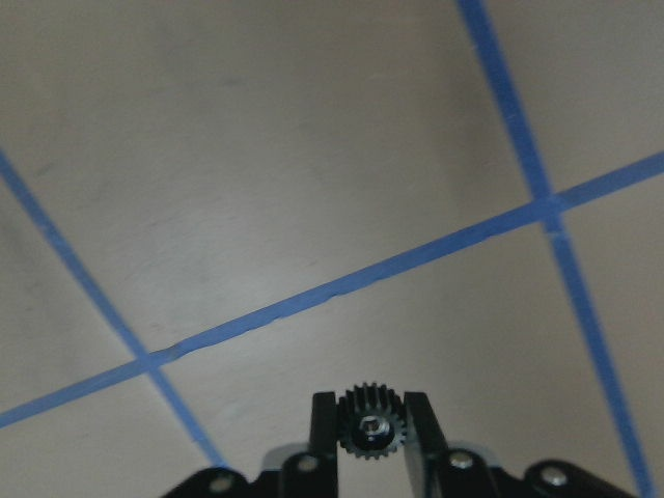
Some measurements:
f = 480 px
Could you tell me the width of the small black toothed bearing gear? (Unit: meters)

0.020 metres

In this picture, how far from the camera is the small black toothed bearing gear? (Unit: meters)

0.143 metres

